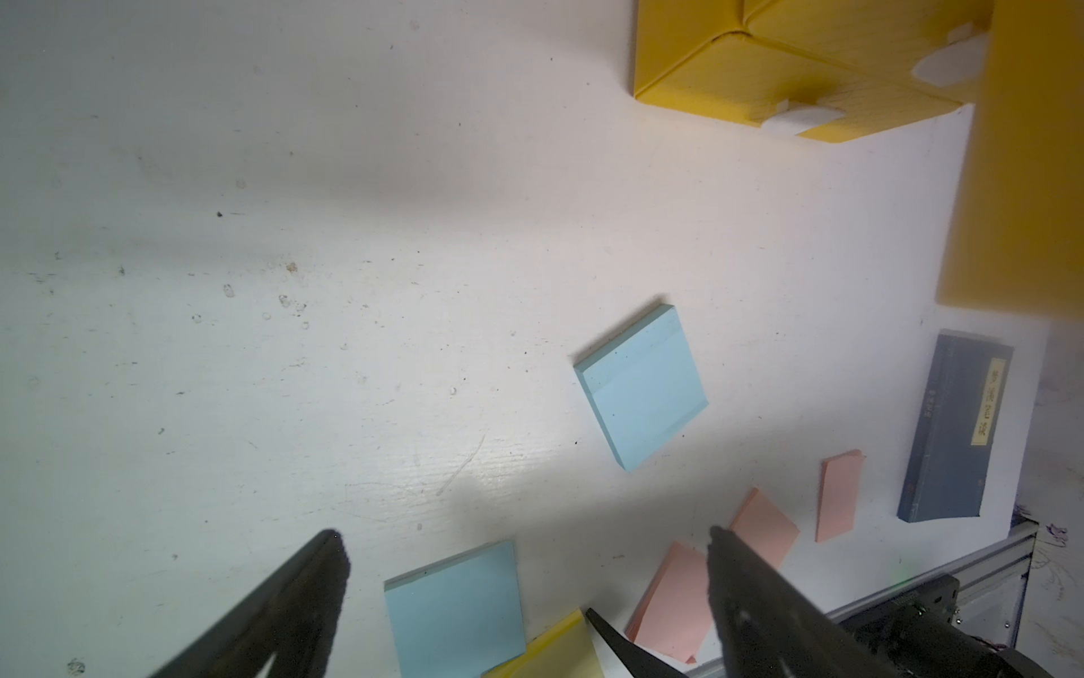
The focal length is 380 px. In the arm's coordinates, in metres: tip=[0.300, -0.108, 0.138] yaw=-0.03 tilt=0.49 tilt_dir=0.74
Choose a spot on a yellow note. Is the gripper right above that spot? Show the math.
Yellow note: pixel (559, 655)
Spot straight below the gripper: (454, 397)
Offset right in the picture ≈ 0.068 m
Offset up in the picture ≈ -0.185 m
Picture right, in the arm's axes = (cos(yaw), sin(yaw)) = (cos(-0.03), sin(-0.03)) = (1.000, -0.030)
Picture up, in the arm's axes = (-sin(yaw), cos(yaw)) = (0.030, 1.000)
Move = offset right × picture right + offset up × picture up = 0.068 × (1.000, -0.030) + (-0.185) × (0.030, 1.000) = (0.062, -0.187) m
Target = tip + move = (0.300, -0.108) + (0.062, -0.187) = (0.362, -0.295) m
Distance to move = √(0.062² + (-0.187)²) = 0.197 m
Lined up (within 0.02 m)? 0.197 ≥ 0.02, so no
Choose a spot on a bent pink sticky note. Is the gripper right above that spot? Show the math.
Bent pink sticky note: pixel (841, 469)
Spot straight below the gripper: (454, 397)
Offset right in the picture ≈ 0.355 m
Offset up in the picture ≈ -0.104 m
Picture right, in the arm's axes = (cos(yaw), sin(yaw)) = (cos(-0.03), sin(-0.03)) = (1.000, -0.030)
Picture up, in the arm's axes = (-sin(yaw), cos(yaw)) = (0.030, 1.000)
Move = offset right × picture right + offset up × picture up = 0.355 × (1.000, -0.030) + (-0.104) × (0.030, 1.000) = (0.352, -0.115) m
Target = tip + move = (0.300, -0.108) + (0.352, -0.115) = (0.652, -0.223) m
Distance to move = √(0.352² + (-0.115)²) = 0.370 m
Lined up (within 0.02 m)? 0.370 ≥ 0.02, so no
